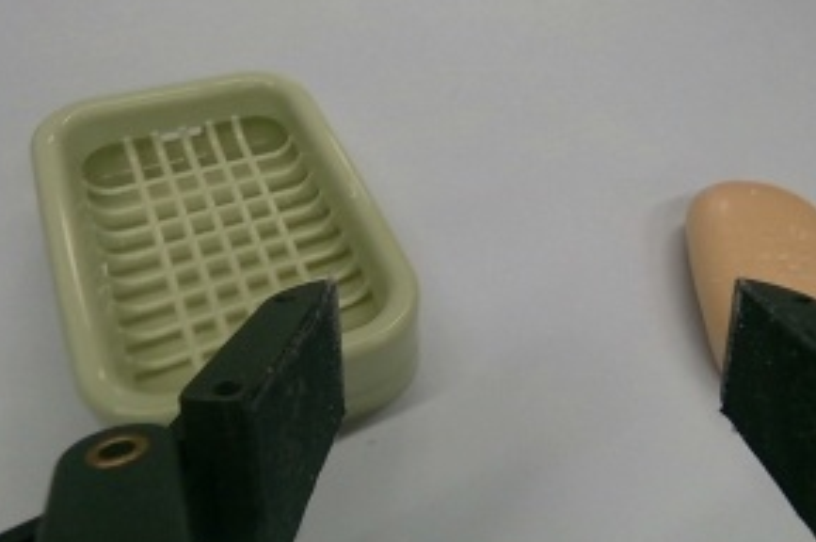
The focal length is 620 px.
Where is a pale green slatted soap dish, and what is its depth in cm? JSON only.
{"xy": [207, 207], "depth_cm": 19.3}
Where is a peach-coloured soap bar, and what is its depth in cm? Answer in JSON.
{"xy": [760, 235], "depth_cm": 20.7}
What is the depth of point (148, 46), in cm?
26.6
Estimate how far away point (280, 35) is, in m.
0.284
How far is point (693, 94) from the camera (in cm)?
29.9
